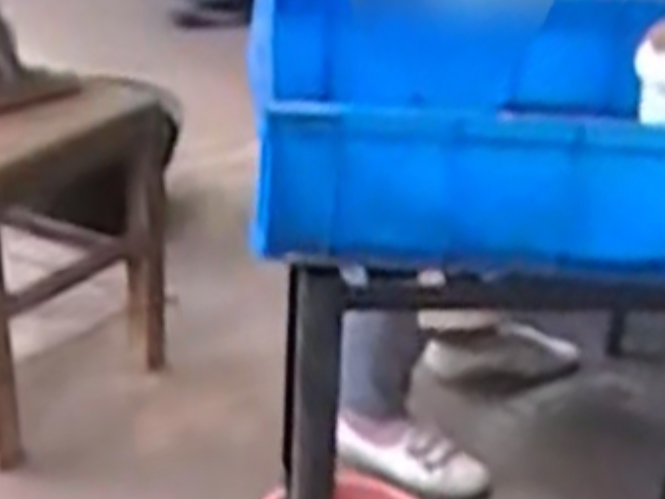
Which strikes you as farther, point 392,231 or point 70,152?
point 70,152

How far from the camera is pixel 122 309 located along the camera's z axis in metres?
2.268

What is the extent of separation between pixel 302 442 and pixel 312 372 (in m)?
0.083

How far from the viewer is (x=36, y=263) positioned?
8.539ft

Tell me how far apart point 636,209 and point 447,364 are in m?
1.087

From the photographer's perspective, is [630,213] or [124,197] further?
[124,197]

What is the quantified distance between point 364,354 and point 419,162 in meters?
0.786

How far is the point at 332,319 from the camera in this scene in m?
1.238

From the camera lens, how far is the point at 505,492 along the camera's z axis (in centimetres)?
199.9

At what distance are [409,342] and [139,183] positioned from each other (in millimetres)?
511

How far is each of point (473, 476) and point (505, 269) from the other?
0.884 meters

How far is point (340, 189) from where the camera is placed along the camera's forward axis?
1100 mm

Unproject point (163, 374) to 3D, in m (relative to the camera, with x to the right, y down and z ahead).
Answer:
(-0.293, 0.218, 2.375)

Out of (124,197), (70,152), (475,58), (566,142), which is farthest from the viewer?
(124,197)

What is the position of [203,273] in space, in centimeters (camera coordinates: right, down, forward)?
(-21.8, 4.0, 231.9)

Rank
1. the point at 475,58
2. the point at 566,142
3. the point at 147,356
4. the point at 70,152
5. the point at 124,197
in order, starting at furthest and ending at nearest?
the point at 147,356, the point at 124,197, the point at 70,152, the point at 475,58, the point at 566,142

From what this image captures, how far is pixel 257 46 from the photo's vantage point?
1.168 m

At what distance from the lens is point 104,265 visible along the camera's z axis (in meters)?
2.216

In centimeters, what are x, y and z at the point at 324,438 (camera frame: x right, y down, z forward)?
(-0.8, 18.2, 132.7)

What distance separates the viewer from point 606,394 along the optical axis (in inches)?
90.81

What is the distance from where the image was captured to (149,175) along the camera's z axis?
2.033 metres

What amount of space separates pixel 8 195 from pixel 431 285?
92.9 cm

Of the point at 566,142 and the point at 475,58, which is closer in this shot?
the point at 566,142
